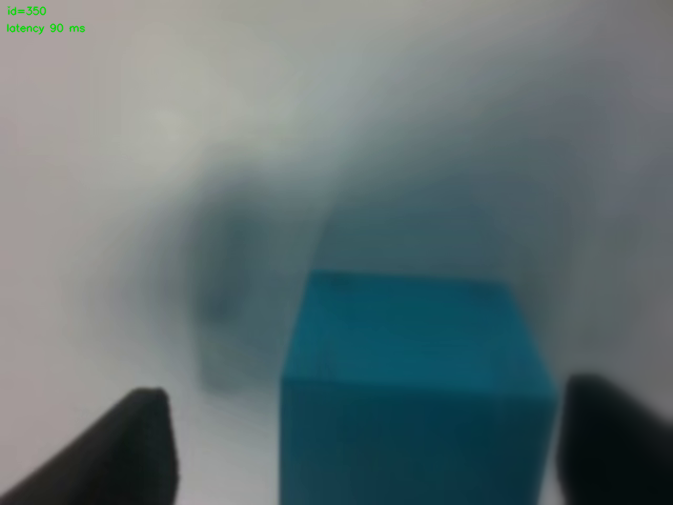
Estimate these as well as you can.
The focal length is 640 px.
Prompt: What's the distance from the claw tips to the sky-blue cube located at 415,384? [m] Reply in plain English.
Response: Approximately 0.028 meters.

